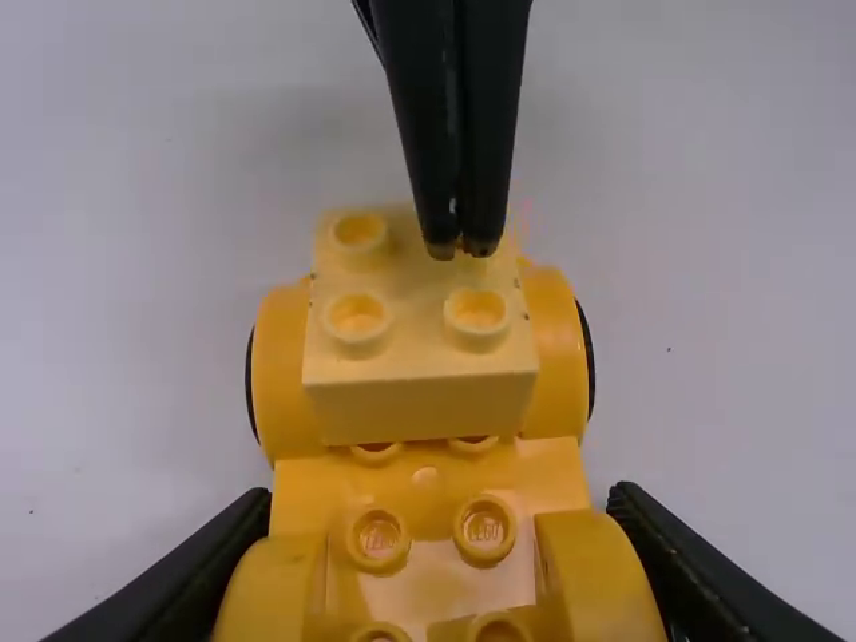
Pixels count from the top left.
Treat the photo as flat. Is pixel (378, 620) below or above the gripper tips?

below

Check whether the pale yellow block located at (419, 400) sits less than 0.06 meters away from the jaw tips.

yes

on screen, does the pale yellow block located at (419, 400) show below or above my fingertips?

above

